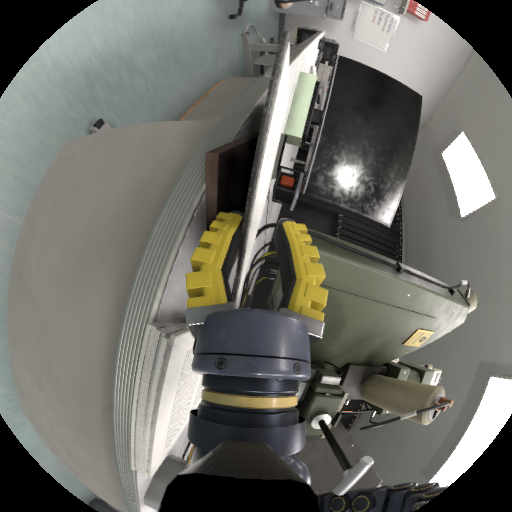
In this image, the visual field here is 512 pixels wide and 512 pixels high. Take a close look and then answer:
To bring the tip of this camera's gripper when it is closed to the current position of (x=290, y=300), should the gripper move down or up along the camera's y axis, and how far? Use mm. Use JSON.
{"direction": "down", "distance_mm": 31}

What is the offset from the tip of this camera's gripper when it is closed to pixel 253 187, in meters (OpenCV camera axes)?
(-0.004, -0.027, -0.028)

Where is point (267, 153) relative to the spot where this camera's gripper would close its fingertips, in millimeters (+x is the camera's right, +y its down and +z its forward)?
(5, -55, -19)

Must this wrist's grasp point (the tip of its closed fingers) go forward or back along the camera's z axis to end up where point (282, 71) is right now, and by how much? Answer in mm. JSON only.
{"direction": "back", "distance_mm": 67}

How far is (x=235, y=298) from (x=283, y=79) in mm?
170

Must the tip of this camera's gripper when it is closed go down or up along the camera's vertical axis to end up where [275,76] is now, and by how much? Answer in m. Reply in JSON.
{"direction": "up", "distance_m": 0.073}

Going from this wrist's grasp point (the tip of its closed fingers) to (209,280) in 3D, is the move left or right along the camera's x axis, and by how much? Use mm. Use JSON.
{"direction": "left", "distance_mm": 24}

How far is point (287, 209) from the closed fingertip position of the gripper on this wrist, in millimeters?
2703

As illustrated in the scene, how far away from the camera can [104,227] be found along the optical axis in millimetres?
179

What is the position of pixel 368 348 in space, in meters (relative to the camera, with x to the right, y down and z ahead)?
(0.328, 0.270, 0.410)

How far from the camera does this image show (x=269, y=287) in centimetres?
241.8

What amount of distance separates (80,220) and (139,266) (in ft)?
0.66

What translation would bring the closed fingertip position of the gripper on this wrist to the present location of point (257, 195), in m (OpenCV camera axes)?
(-0.002, -0.027, -0.013)

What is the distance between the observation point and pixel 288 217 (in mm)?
2655

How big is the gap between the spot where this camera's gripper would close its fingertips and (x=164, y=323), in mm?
98

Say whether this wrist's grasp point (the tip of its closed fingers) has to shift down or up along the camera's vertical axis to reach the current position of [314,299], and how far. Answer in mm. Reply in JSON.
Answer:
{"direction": "down", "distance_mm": 31}

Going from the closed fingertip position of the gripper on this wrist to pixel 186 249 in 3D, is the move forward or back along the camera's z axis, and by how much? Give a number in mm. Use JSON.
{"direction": "forward", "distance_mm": 21}

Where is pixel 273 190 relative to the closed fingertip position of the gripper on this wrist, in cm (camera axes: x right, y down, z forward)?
(6.4, -23.9, 53.5)

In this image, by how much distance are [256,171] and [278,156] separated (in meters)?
0.28

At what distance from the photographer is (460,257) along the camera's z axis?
1132 mm
